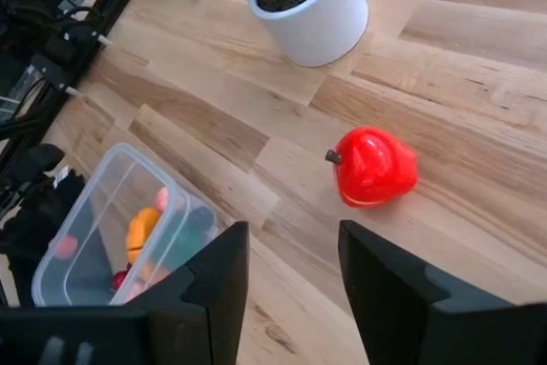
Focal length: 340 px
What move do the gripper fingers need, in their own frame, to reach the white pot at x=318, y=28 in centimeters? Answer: 3.6cm to the right, 7.3cm up, 22.8cm forward.
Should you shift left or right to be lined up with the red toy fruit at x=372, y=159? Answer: Right.
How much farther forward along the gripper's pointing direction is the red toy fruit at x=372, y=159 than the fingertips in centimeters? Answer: 12.6cm.
